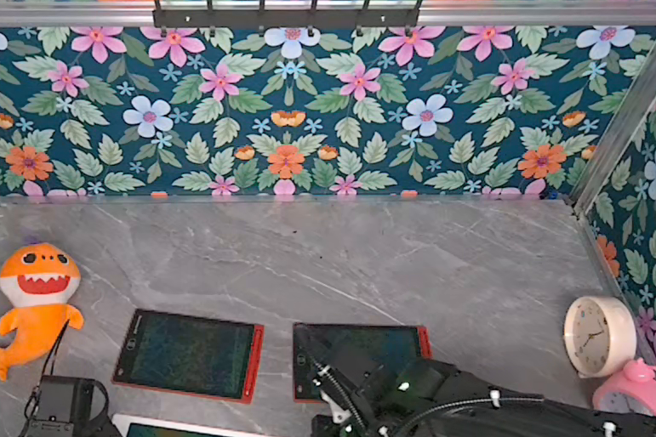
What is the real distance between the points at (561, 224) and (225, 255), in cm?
64.8
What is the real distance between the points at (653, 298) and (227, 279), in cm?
73.3
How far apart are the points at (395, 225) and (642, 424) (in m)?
0.734
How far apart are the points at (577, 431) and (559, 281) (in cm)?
67.7
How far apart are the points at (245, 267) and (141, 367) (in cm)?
26.5
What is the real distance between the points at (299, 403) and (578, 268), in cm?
58.0
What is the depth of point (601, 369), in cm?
92.2
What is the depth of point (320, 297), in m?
1.088
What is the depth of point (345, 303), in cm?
108.0
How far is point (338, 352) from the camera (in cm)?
68.4
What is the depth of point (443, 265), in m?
1.133
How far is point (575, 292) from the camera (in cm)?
109.5
